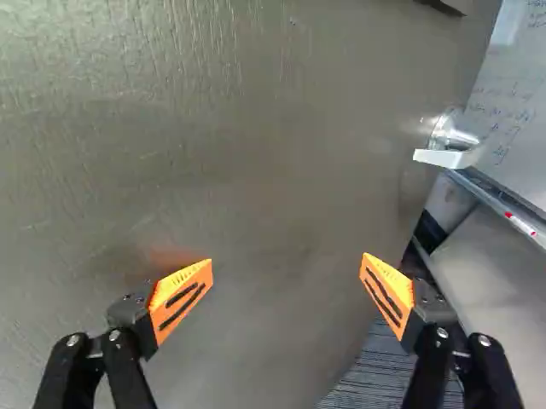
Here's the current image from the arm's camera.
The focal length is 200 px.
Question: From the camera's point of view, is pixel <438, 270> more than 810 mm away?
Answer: yes

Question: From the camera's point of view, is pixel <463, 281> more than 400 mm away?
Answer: yes

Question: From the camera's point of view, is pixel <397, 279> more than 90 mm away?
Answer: yes

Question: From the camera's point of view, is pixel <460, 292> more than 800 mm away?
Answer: yes

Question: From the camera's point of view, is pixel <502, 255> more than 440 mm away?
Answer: yes

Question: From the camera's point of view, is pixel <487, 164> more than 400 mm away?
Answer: yes

